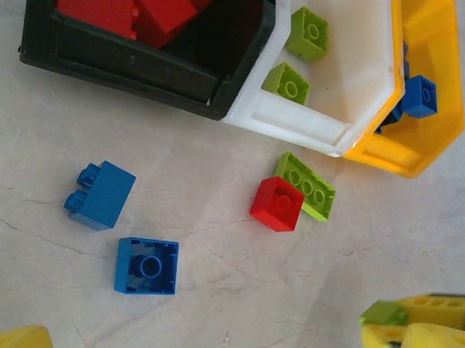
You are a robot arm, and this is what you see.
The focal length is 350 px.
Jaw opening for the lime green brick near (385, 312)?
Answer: 30mm
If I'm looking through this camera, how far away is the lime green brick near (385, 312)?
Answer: 262mm
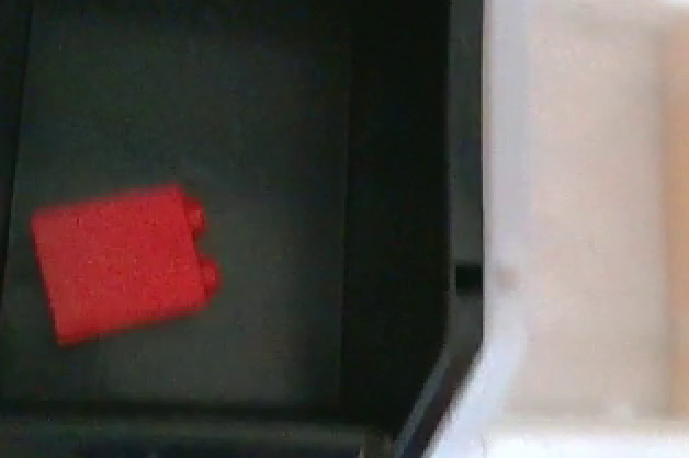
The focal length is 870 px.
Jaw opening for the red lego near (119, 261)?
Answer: 37mm
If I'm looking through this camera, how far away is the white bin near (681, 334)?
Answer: 300mm
